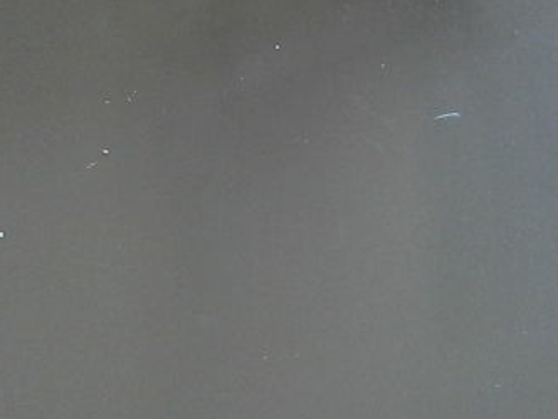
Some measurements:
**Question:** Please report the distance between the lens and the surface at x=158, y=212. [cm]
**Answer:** 29.3 centimeters.

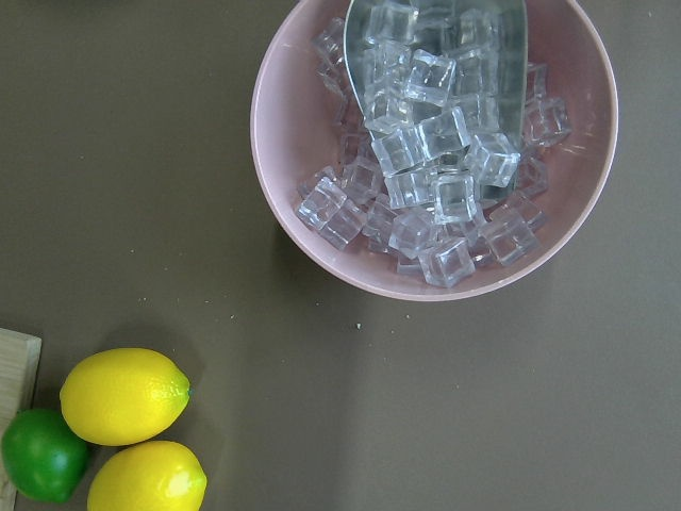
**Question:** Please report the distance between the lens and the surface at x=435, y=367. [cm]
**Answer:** 36.1 centimeters.

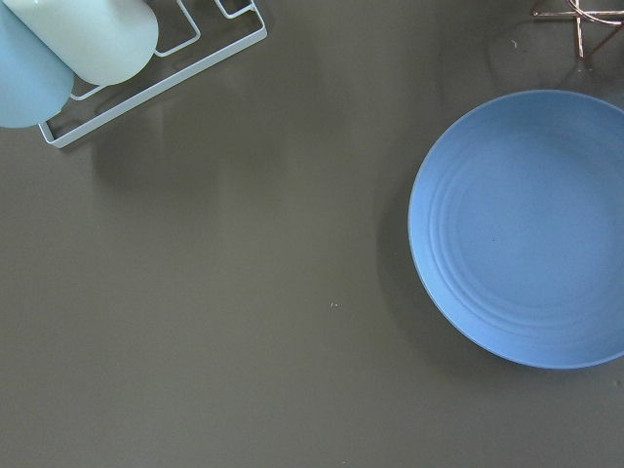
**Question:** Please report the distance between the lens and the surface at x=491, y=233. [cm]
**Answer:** 38.9 centimeters.

